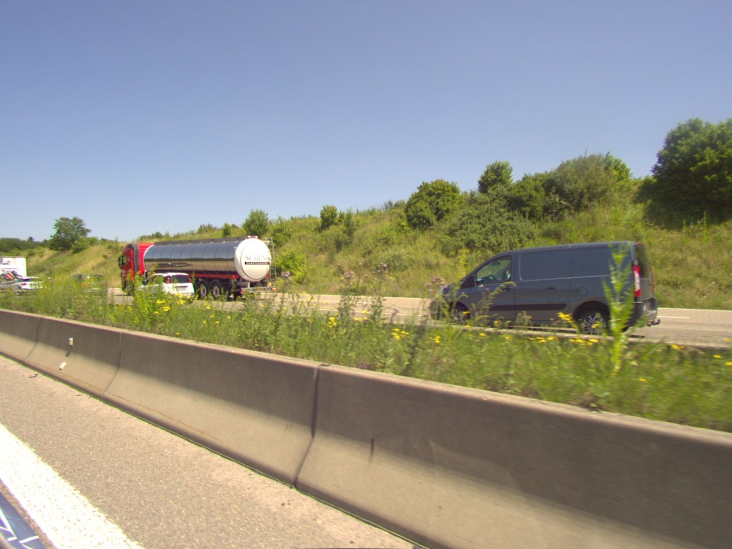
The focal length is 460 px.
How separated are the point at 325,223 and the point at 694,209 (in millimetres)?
29398

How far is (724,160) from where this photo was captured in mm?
23850

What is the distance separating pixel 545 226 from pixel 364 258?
13550mm

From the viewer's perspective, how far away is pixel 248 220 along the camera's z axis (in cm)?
5254

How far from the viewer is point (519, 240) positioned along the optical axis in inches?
1143

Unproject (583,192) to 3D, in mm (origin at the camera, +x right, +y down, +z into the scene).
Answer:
(13956, -5104, 29667)

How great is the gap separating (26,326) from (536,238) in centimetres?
2685

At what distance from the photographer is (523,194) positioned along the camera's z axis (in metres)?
30.9

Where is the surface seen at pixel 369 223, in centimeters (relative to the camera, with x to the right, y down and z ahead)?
(34, -470, 4283)

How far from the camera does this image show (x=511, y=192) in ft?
104

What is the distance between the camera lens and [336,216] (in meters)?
44.9

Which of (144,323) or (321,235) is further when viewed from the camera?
(321,235)

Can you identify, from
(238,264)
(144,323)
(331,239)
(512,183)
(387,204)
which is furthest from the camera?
(387,204)

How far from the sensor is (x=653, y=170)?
28656 millimetres

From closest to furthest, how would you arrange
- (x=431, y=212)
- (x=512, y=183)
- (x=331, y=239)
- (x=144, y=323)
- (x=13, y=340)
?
(x=144, y=323), (x=13, y=340), (x=512, y=183), (x=431, y=212), (x=331, y=239)

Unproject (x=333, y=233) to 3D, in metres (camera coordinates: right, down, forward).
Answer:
(-3.14, -3.83, 43.35)

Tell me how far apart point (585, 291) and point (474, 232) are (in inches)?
907

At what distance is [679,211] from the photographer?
1033 inches

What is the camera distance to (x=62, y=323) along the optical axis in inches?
272

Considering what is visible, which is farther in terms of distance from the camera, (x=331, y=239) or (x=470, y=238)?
(x=331, y=239)

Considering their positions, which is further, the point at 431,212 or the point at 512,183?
the point at 431,212

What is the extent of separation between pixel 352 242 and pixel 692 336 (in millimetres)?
31661

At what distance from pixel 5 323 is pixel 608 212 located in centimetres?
3050
